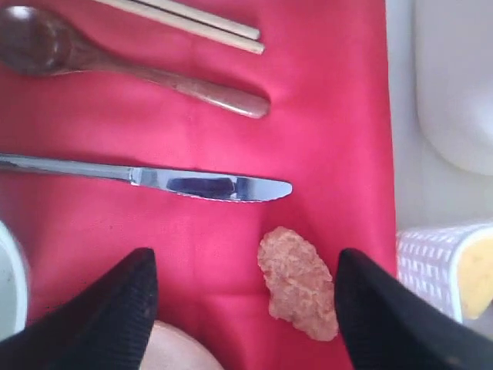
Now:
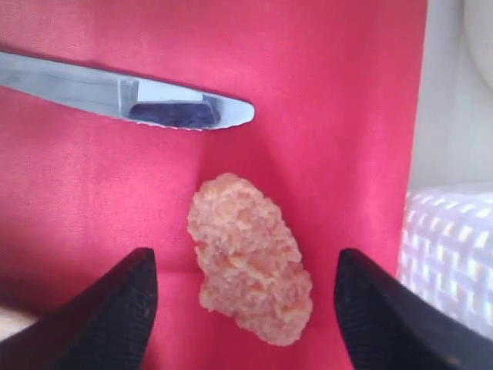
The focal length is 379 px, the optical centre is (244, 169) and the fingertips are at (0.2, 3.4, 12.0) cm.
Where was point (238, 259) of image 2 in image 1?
[292, 279]
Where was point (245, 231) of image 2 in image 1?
[294, 262]
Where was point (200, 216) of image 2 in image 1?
[266, 254]
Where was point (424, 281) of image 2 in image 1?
[411, 286]
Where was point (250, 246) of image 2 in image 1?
[299, 271]
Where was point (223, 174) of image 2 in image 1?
[278, 227]
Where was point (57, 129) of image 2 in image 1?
[175, 210]
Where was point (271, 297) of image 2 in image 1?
[315, 303]
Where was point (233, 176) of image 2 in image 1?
[283, 228]
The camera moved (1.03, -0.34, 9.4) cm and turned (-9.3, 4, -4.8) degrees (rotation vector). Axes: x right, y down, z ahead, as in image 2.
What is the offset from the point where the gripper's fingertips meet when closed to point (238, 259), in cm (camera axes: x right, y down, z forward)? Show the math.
Same point in image 1: (292, 279)
Lens distortion: small
Corrected for the turn = (292, 279) rotated by (9.3, -4, 4.8) degrees = (258, 217)
Shift in y = 217 - 259 = -42 px
Pixels from centre = 217 - 169 = 48 px
Depth = (focal length * move down - pixels from centre * move ahead) / shift = (379 * (-0.34) - 48 * 9.4) / (-42) = (-128.86 - 451.2) / (-42) = -580.06 / (-42) = 13.8 cm
Right of the camera = (x - centre x) * depth / focal length = (238 - 244) * 13.8 / 379 = -0.2 cm
Down from the camera = (y - centre y) * depth / focal length = (259 - 169) * 13.8 / 379 = 3.3 cm
Offset = (right, down, depth) - fingertips = (-0.2, 3.3, 13.8) - (0.2, 3.4, 12.0) = (-0.4, -0.1, 1.8) cm
Between the fingers? no
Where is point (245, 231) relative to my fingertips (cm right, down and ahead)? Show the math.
Same point in image 1: (294, 262)
Lens distortion: small
Corrected for the turn = (294, 262) rotated by (9.3, -4, 4.8) degrees = (261, 201)
Shift in y = 201 - 231 = -30 px
Pixels from centre = 201 - 169 = 32 px
Depth = (focal length * move down - pixels from centre * move ahead) / shift = (379 * (-0.34) - 32 * 9.4) / (-30) = (-128.86 - 300.8) / (-30) = -429.66 / (-30) = 14.3 cm
Right of the camera = (x - centre x) * depth / focal length = (245 - 244) * 14.3 / 379 = 0.0 cm
Down from the camera = (y - centre y) * depth / focal length = (231 - 169) * 14.3 / 379 = 2.3 cm
Offset = (right, down, depth) - fingertips = (0.0, 2.3, 14.3) - (0.2, 3.4, 12.0) = (-0.2, -1.1, 2.3) cm
Between the fingers? no
